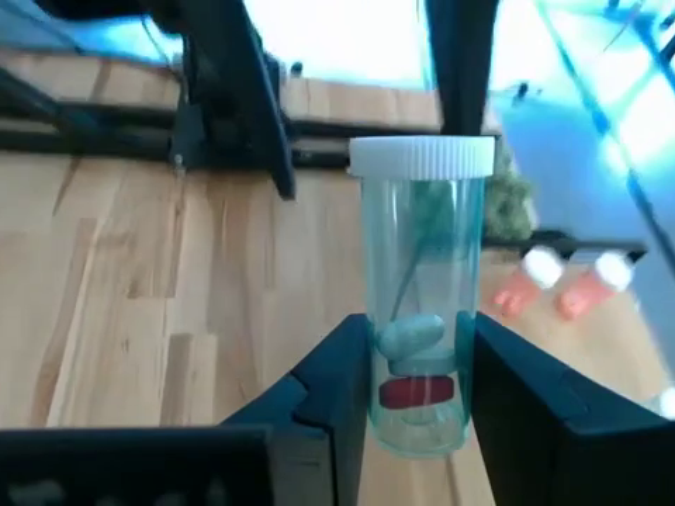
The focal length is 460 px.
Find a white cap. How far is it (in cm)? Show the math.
Location: (421, 156)
Edges: (350, 157), (494, 157)
Size in the image = 494 - 350 = 144 px
Physical size ≈ 2.7 cm
Depth = focal length * physical size / size in the image = 460 * 2.7 / 144 = 8.6 cm
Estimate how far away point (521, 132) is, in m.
2.13
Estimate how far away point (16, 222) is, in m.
0.47
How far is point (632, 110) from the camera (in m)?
2.47
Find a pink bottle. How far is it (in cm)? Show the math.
Location: (602, 281)
Edges: (564, 318), (626, 259)
Size in the image = sqrt((626 - 564)^2 + (318 - 259)^2) = 86 px
Physical size ≈ 6.7 cm
Depth = focal length * physical size / size in the image = 460 * 6.7 / 86 = 35.8 cm
